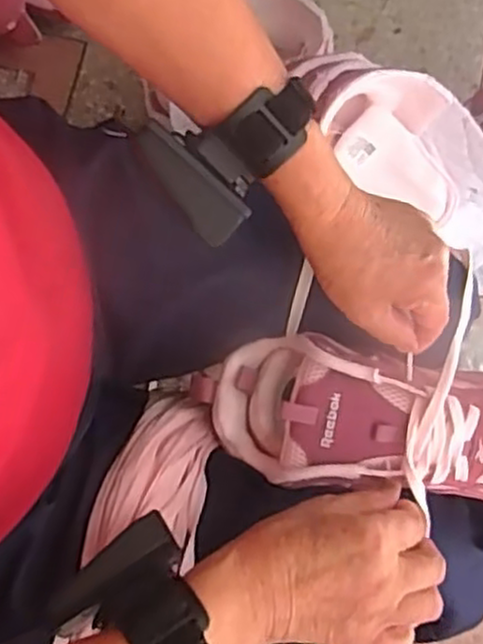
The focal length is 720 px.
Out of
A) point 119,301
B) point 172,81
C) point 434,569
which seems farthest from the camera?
point 119,301

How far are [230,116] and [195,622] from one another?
0.24m

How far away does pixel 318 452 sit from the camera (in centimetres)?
44.9

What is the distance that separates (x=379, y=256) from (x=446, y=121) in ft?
0.99

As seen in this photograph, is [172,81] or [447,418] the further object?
[447,418]

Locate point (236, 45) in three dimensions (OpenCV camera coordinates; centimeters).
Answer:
(-0.2, -12.9, 33.3)

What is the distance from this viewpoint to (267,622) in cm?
38.2

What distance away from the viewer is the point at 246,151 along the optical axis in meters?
0.36

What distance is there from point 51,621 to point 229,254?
226 millimetres

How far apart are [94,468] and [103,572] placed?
0.10 m

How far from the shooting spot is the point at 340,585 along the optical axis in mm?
385

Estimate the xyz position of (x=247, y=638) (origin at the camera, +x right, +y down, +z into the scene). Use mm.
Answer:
(5, 156, 376)

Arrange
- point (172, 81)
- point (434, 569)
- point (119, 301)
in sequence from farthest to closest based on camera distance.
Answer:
point (119, 301) → point (434, 569) → point (172, 81)

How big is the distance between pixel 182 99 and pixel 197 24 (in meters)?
0.04

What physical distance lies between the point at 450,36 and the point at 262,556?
2.736 feet

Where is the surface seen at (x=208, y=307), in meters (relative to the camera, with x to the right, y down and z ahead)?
(-0.020, -0.011, 0.480)

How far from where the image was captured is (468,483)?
457mm

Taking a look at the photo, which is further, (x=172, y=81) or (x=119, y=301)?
(x=119, y=301)

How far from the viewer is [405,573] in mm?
394

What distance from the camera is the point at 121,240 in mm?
480

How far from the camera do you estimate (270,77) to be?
0.34 meters

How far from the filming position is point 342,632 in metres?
0.39

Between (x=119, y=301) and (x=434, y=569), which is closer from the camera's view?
(x=434, y=569)
